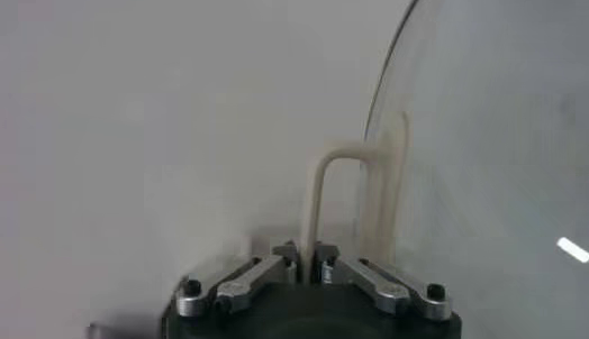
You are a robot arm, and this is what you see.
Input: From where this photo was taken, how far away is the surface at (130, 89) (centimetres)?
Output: about 49.0 centimetres
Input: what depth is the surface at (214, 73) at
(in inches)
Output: about 19.5 inches
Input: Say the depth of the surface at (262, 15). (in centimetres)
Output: about 46.9 centimetres
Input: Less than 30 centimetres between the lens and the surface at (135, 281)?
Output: no
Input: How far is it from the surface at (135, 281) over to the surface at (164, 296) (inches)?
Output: about 1.9 inches
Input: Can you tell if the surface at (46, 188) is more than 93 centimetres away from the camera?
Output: no
